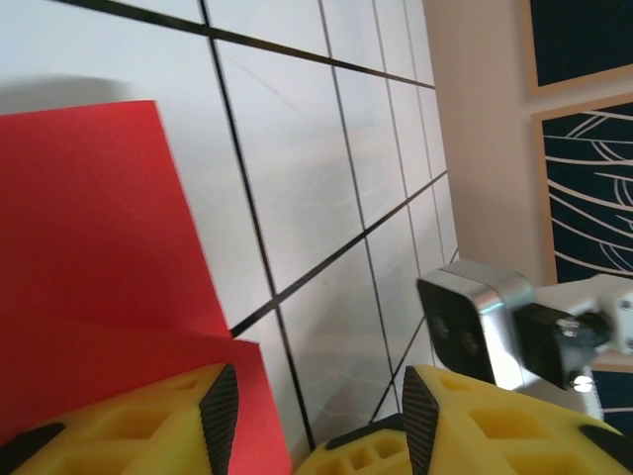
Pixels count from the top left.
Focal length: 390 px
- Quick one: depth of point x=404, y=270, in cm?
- About 29.8 centimetres.
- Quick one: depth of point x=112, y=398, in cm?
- About 7.4 centimetres.
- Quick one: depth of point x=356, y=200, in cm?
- About 23.2 centimetres.
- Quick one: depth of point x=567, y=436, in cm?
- About 6.1 centimetres.
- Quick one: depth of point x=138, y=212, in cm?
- About 9.0 centimetres.
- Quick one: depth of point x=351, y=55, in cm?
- About 24.5 centimetres.
